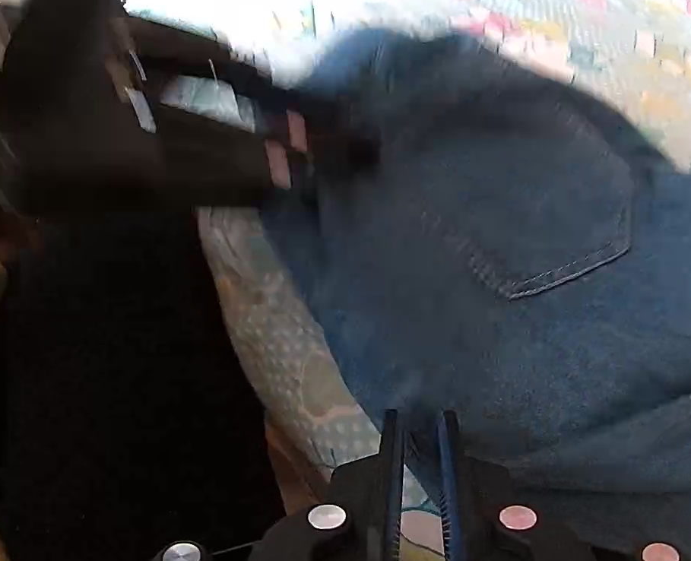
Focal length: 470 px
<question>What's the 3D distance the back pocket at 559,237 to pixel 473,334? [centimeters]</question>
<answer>5 cm.</answer>
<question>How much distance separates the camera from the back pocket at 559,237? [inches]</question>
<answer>6 in.</answer>
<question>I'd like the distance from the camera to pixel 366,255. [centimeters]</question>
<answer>17 cm.</answer>
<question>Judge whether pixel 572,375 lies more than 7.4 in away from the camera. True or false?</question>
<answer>False.</answer>
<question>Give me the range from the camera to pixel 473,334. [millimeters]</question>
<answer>151 mm.</answer>
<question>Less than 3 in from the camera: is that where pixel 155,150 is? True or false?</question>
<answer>False.</answer>
